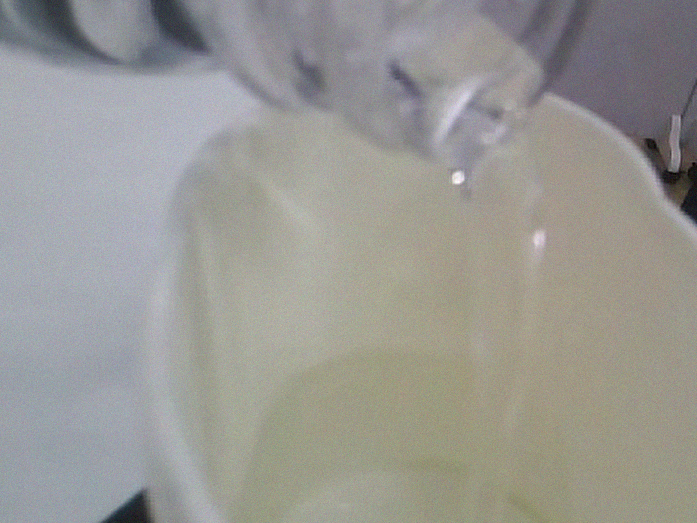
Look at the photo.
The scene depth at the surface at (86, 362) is 24.7 centimetres.
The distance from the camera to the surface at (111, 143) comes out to 35.3 centimetres.
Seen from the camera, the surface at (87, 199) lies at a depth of 31.6 centimetres.
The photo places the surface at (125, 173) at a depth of 33.6 centimetres.
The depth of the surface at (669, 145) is 208.1 centimetres.
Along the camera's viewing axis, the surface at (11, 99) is 37.4 centimetres out.
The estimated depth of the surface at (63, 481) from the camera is 21.2 centimetres.
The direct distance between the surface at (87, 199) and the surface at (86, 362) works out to 9.4 centimetres.
